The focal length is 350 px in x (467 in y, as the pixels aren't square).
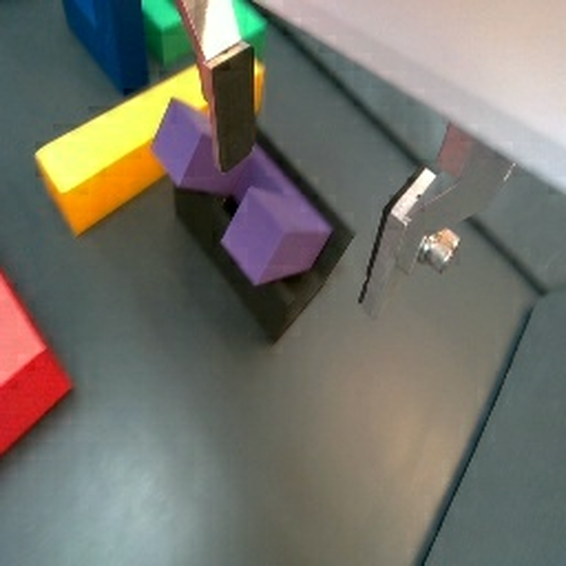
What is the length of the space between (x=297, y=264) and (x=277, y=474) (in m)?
0.108

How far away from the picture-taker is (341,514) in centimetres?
22.7

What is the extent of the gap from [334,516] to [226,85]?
203 mm

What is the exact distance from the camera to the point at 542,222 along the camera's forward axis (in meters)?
0.335

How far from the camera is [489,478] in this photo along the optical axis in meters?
0.237

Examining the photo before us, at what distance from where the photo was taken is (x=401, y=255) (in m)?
0.110

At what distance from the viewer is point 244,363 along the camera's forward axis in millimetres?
254

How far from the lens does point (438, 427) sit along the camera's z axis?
0.865 feet

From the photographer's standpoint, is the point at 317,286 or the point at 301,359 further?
the point at 317,286

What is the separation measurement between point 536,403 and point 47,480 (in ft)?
1.107

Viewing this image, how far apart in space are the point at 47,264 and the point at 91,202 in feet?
0.153

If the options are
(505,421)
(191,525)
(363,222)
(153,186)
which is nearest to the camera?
(191,525)

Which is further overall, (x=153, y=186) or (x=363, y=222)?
(x=363, y=222)

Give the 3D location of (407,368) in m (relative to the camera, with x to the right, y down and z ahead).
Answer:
(0.106, 0.050, 0.279)

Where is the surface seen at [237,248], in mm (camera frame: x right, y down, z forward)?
(-22, -16, 202)

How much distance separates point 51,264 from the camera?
254 mm

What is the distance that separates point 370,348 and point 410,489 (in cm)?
8.1

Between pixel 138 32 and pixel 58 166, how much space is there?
0.128 meters

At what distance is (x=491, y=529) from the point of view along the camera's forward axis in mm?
217

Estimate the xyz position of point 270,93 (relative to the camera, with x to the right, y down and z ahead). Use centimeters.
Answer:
(-0.6, -15.7, 37.7)

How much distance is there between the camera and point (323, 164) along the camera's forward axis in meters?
0.351

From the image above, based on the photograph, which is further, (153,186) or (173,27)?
(173,27)

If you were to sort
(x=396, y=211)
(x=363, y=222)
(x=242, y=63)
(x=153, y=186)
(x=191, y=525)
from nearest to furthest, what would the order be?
(x=396, y=211) < (x=242, y=63) < (x=191, y=525) < (x=153, y=186) < (x=363, y=222)
